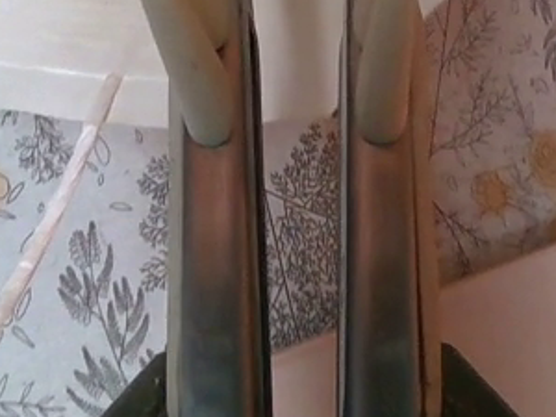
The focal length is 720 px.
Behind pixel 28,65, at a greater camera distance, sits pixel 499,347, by 8.0 centimetres.
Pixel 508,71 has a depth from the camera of 32.3 centimetres.
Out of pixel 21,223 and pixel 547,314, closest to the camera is pixel 21,223.
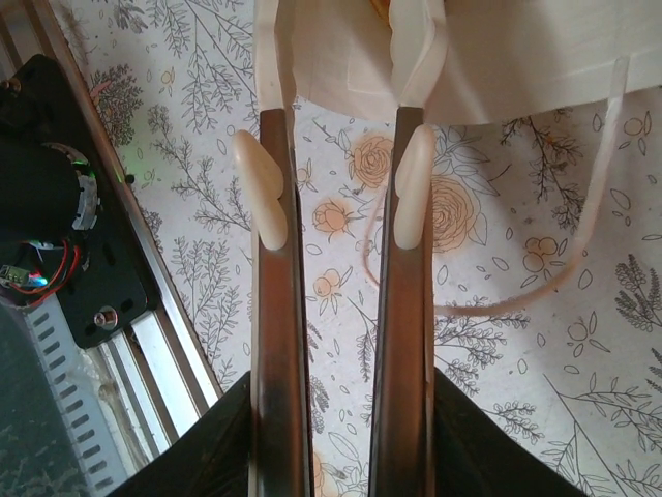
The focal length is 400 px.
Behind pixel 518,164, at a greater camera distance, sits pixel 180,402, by 6.0 centimetres.
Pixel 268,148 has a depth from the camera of 9.0 centimetres.
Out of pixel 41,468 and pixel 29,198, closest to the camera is pixel 29,198.
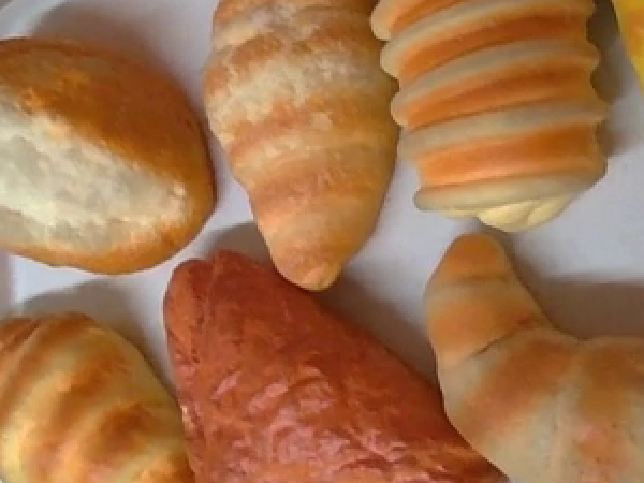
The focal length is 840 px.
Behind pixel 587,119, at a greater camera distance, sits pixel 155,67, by 13.1 centimetres.
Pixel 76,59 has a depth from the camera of 34.0 centimetres.
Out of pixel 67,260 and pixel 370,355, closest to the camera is pixel 370,355.
